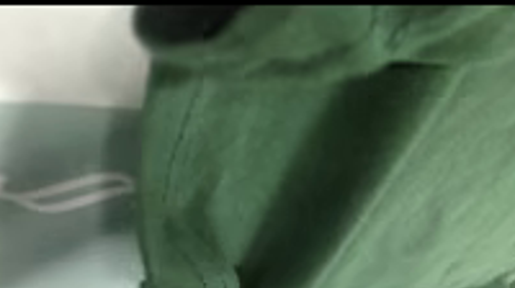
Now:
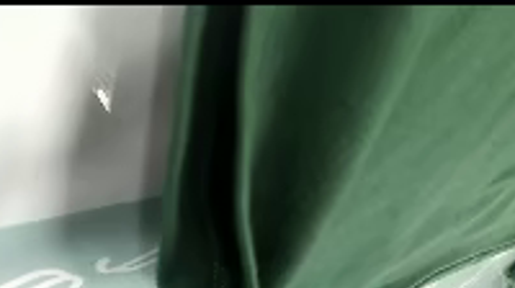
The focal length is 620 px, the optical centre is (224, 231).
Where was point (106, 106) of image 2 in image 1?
moved
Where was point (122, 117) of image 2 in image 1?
moved
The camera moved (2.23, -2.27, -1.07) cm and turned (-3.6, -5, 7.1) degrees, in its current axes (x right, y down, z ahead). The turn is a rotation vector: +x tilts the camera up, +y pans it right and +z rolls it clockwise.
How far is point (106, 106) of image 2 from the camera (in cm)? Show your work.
Match in image 1: it moved, so can't triangulate
Estimated depth ≈ 10.5 cm
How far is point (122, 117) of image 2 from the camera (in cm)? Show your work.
Match in image 1: it moved, so can't triangulate
Estimated depth ≈ 10.9 cm
